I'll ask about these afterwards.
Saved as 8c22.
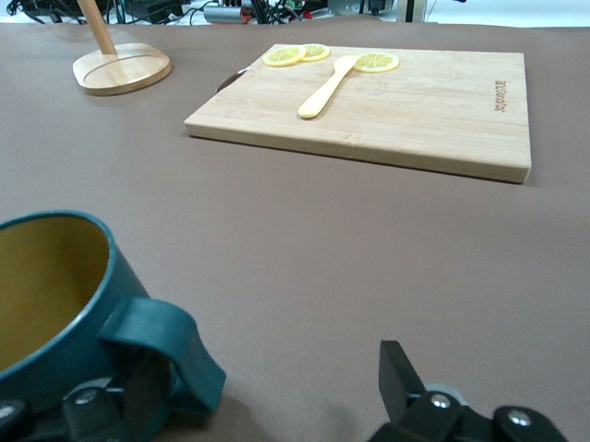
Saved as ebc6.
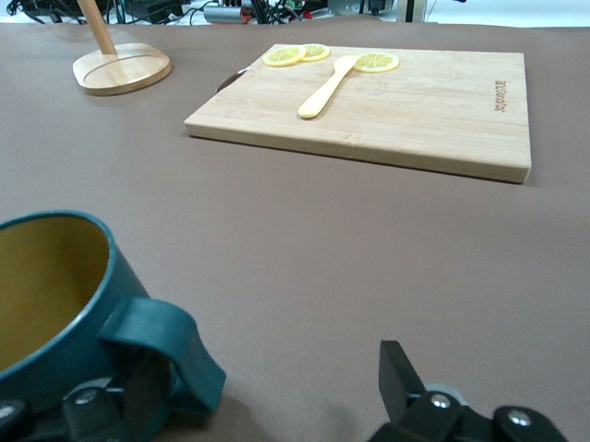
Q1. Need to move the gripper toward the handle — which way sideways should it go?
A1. left

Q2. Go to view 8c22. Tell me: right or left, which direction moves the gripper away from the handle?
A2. right

